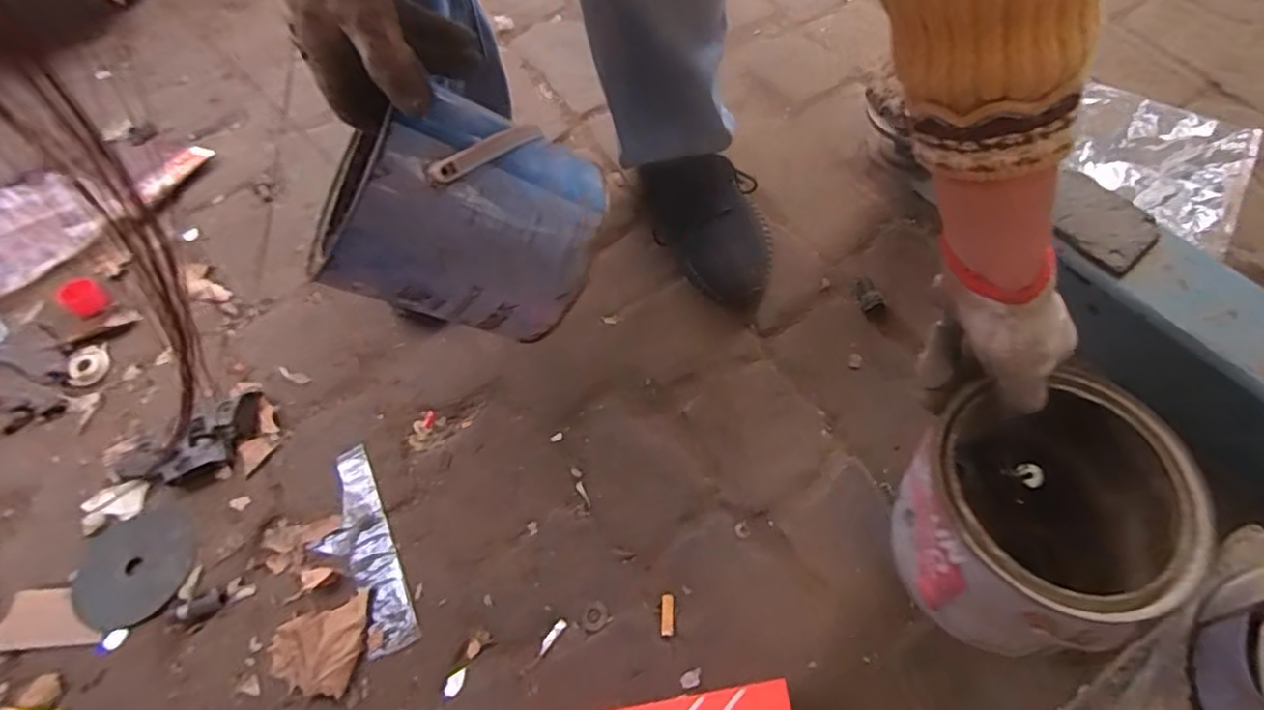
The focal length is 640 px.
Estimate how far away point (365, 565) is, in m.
0.580
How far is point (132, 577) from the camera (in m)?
0.579
